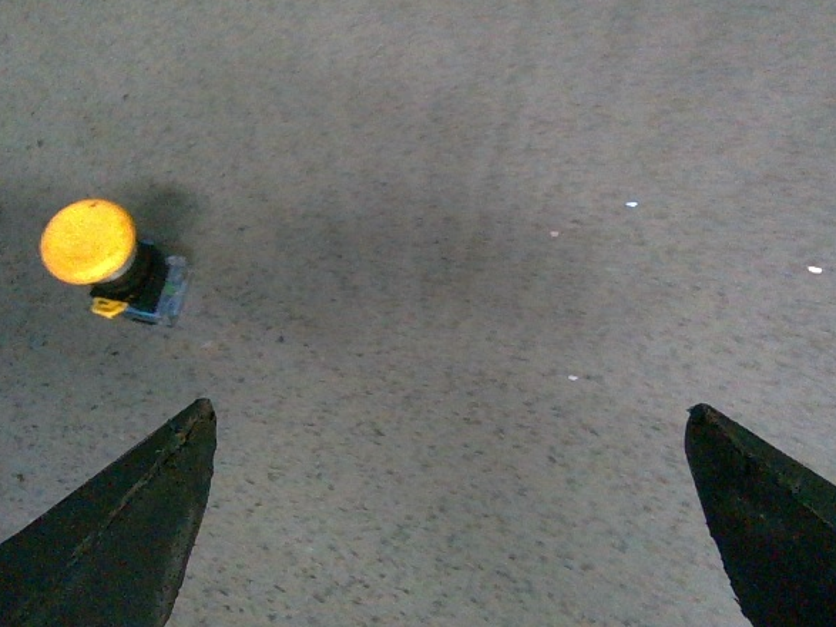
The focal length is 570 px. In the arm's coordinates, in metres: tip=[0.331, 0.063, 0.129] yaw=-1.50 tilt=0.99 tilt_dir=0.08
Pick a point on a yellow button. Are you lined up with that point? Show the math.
Yellow button: at (89, 238)
Where the gripper would land if lowered straight down: (418, 517)
Offset right in the picture ≈ -0.140 m
Offset up in the picture ≈ 0.099 m
Picture right, in the arm's axes = (cos(yaw), sin(yaw)) = (cos(-1.50), sin(-1.50)) = (0.071, -0.997)
Picture up, in the arm's axes = (-sin(yaw), cos(yaw)) = (0.997, 0.071)
Move = offset right × picture right + offset up × picture up = -0.140 × (0.071, -0.997) + 0.099 × (0.997, 0.071) = (0.089, 0.147) m
Target = tip + move = (0.331, 0.063) + (0.089, 0.147) = (0.420, 0.210) m
Distance to move = √(0.089² + 0.147²) = 0.172 m
Lined up (within 0.02 m)? 0.172 ≥ 0.02, so no
